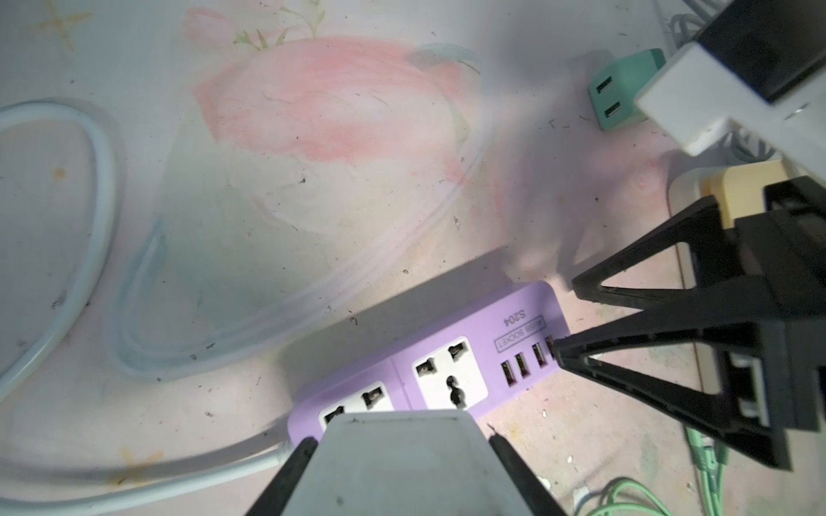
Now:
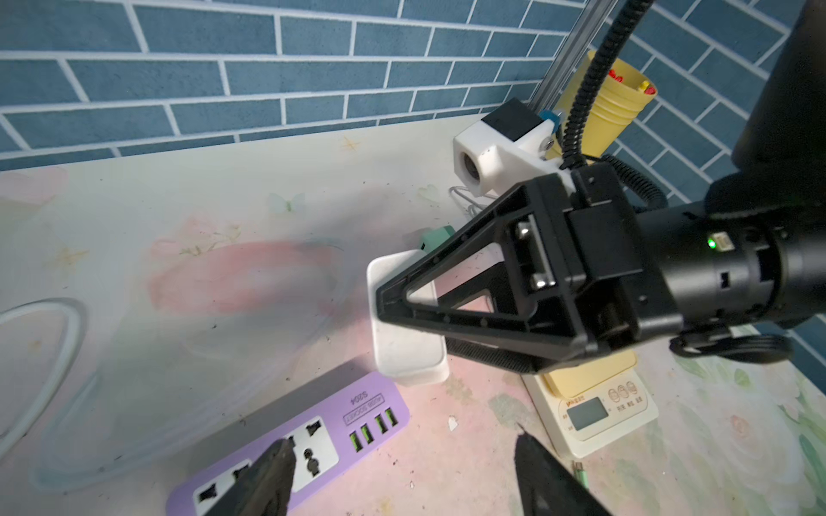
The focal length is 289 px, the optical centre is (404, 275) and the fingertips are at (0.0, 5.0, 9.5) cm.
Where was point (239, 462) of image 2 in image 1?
[370, 384]
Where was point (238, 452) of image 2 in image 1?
[368, 369]
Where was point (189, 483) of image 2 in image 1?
[309, 392]
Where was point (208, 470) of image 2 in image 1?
[330, 383]
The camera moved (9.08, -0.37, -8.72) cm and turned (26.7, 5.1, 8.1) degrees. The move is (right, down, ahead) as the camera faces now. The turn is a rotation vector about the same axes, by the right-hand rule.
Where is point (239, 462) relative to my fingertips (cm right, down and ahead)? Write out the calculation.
In image 1: (370, 384)
Lens distortion: small
With the camera's turn undone = (370, 384) rotated by (-26.7, -5.1, -8.1) degrees = (359, 601)
Parallax in y = 601 - 462 = 139 px
Pixels from centre = 601 - 275 = 326 px
Depth = (focal length · move down - pixels from centre · move ahead) / parallax = (289 · (-0.37) - 326 · (-8.72)) / 139 = (-106.93 - (-2842.72)) / 139 = 2735.79 / 139 = 19.7 cm
Right of the camera ≈ -11.2 cm
Down from the camera ≈ 11.9 cm
From the fingertips = (right, down, depth) - fingertips = (-11.2, 11.9, 19.7) - (0.0, 5.0, 9.5) = (-11.2, 6.9, 10.2) cm
Between the fingers? no
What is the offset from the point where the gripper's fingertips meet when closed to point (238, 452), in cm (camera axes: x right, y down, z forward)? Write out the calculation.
In image 1: (368, 369)
Lens distortion: small
With the camera's turn undone = (368, 369) rotated by (-26.7, -5.1, -8.1) degrees = (355, 573)
Parallax in y = 573 - 452 = 121 px
Pixels from centre = 573 - 275 = 298 px
Depth = (focal length · move down - pixels from centre · move ahead) / parallax = (289 · (-0.37) - 298 · (-8.72)) / 121 = (-106.93 - (-2598.56)) / 121 = 2491.63 / 121 = 20.6 cm
Right of the camera ≈ -11.8 cm
Down from the camera ≈ 11.7 cm
From the fingertips = (right, down, depth) - fingertips = (-11.8, 11.7, 20.6) - (0.0, 5.0, 9.5) = (-11.8, 6.7, 11.1) cm
Between the fingers? no
